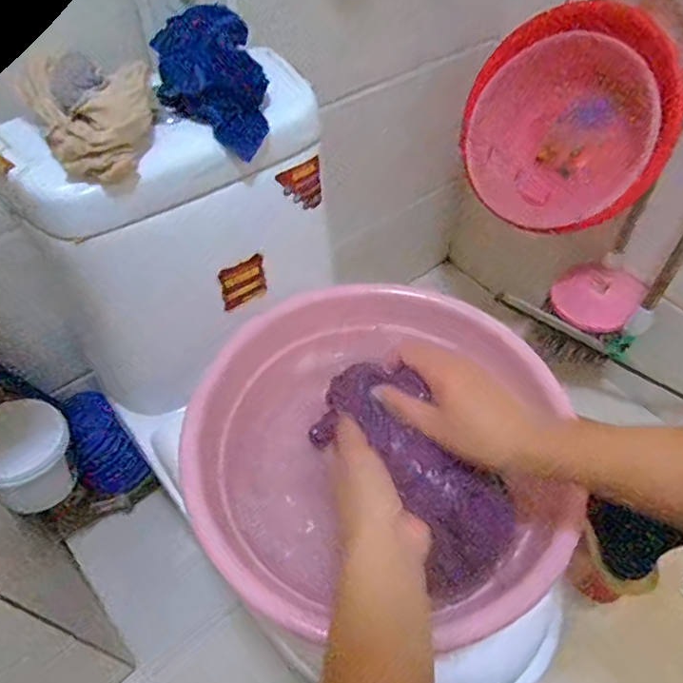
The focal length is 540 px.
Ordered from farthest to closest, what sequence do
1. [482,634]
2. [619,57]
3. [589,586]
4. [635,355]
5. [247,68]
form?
[635,355] → [589,586] → [619,57] → [247,68] → [482,634]

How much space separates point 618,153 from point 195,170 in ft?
2.43

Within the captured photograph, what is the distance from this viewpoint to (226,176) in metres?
0.58

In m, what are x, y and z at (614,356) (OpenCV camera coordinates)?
(0.535, 0.029, 1.064)

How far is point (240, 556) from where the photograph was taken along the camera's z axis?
1.471 ft

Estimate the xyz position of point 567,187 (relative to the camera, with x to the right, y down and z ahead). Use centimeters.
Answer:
(42.0, -28.6, 101.4)

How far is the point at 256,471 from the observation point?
0.57 meters

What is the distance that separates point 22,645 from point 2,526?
0.28 m

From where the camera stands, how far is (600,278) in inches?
42.32

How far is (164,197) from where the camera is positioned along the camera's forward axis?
559 mm

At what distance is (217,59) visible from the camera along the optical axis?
54.6cm

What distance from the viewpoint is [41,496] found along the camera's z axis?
783 millimetres

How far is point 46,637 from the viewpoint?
0.56 metres

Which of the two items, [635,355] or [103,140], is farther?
[635,355]

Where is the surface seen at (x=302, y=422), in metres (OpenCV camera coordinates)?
(-0.044, 0.091, 0.610)

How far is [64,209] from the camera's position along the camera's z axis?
511 mm

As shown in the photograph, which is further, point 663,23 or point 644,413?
point 644,413

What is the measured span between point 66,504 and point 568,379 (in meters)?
1.12

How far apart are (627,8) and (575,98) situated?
0.14 m

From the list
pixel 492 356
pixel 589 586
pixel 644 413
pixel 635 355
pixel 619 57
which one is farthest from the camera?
pixel 644 413

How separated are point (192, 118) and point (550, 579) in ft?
1.83

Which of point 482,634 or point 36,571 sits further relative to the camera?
point 36,571

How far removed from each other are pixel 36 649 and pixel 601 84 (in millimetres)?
1073
